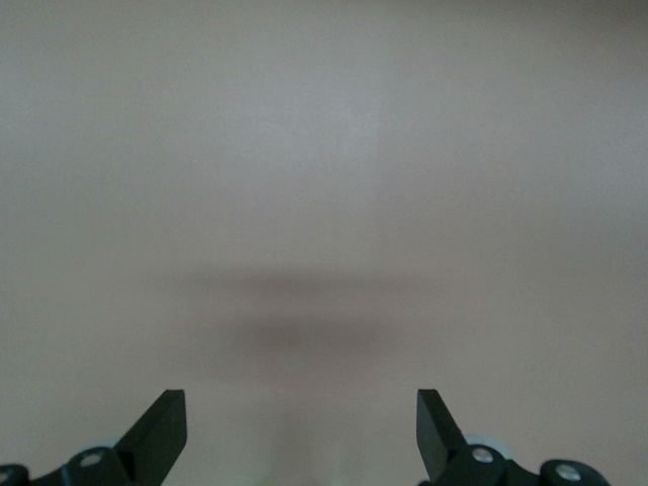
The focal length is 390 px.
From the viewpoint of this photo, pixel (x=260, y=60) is 0.551 metres away.
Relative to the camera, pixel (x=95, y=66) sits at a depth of 0.545 metres.
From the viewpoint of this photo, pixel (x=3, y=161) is 0.564 metres away.
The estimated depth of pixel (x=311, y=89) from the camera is 0.560 metres.
